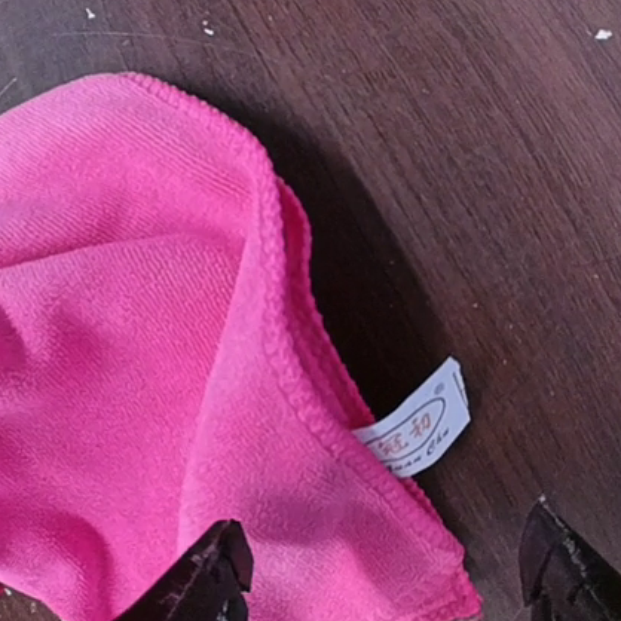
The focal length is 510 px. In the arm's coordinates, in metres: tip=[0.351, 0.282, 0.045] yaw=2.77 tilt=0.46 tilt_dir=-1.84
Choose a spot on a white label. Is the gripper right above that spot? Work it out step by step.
White label: at (416, 430)
Where the gripper would land: (390, 516)
Error right in the image: about 0.007 m
Error up in the image: about 0.021 m
Image right, in the arm's axes = (cos(yaw), sin(yaw)) = (cos(2.77), sin(2.77)) = (-0.932, 0.363)
Image up, in the arm's axes = (-sin(yaw), cos(yaw)) = (-0.363, -0.932)
Move = error right * image right + error up * image up = 0.007 * (-0.932, 0.363) + 0.021 * (-0.363, -0.932) = (-0.014, -0.017) m
New position = tip + move = (0.351, 0.282) + (-0.014, -0.017) = (0.337, 0.265) m
Distance to move = sqrt((-0.014)^2 + (-0.017)^2) = 0.022 m
Lined up (within 0.02 m)? 0.022 >= 0.02, so no
